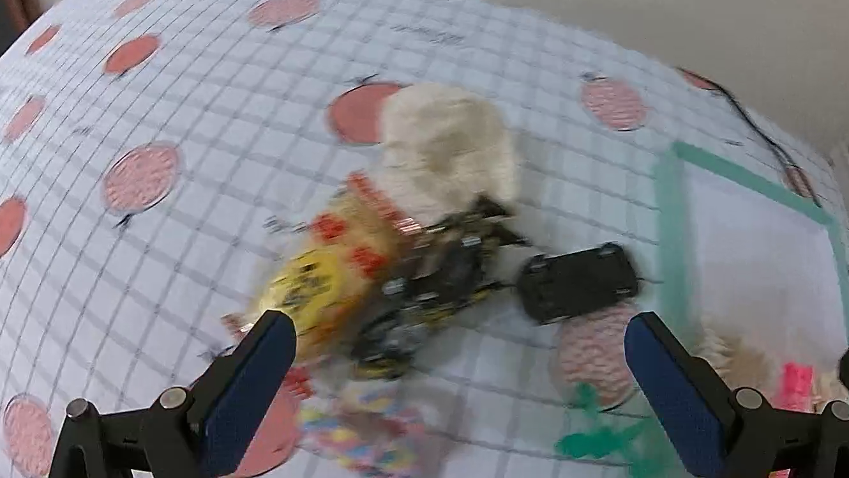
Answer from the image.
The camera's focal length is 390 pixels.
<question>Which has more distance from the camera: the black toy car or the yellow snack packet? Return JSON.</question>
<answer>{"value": "black toy car"}</answer>
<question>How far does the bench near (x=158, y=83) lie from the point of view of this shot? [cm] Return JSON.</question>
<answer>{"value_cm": 25.9}</answer>
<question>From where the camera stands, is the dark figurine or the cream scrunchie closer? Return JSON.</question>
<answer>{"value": "dark figurine"}</answer>
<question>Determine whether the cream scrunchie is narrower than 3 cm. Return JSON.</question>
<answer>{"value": false}</answer>
